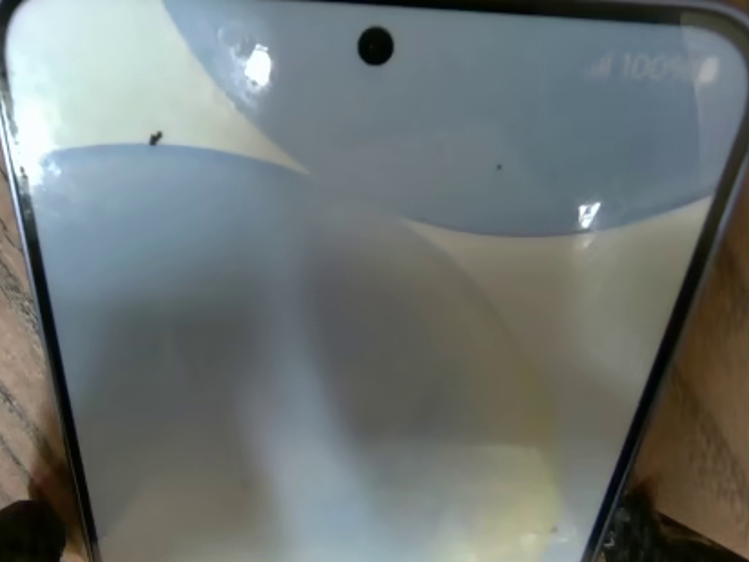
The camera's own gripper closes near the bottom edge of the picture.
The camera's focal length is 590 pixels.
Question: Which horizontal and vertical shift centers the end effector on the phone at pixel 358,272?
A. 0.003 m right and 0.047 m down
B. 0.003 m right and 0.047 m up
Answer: B

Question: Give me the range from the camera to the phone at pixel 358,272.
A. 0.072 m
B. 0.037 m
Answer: A

